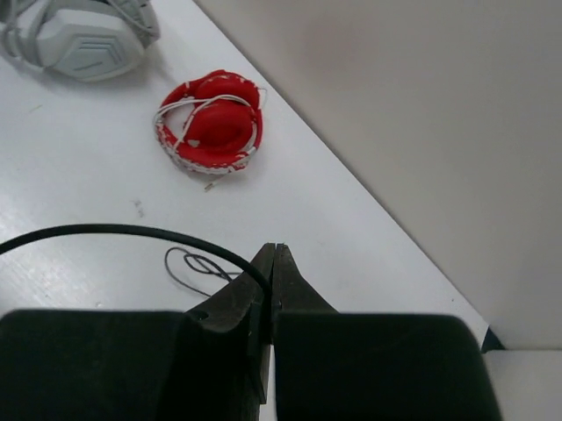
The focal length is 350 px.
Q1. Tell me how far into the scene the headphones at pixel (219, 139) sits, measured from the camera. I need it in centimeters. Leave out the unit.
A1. 46.8

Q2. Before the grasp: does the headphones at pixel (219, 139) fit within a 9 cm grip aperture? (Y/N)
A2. N

